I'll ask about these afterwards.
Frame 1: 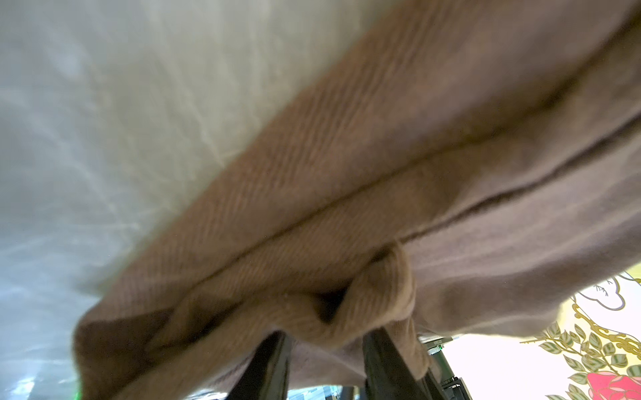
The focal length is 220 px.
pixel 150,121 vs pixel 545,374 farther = Pixel 545,374.
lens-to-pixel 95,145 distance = 1.5 inches.
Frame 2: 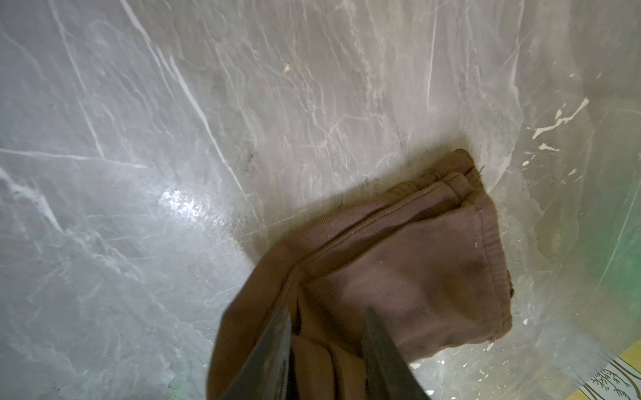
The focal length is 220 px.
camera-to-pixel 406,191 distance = 6.8 inches.
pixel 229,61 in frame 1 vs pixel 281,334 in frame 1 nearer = Pixel 229,61 in frame 1.
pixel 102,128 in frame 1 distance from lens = 1.5 inches.
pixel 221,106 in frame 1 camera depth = 1.6 inches.
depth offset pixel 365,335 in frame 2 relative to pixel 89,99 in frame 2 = -1.2 inches.
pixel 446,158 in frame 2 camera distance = 6.9 inches.
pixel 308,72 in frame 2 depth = 5.2 inches.
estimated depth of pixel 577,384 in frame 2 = 20.4 inches.
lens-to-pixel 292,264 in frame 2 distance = 6.8 inches.
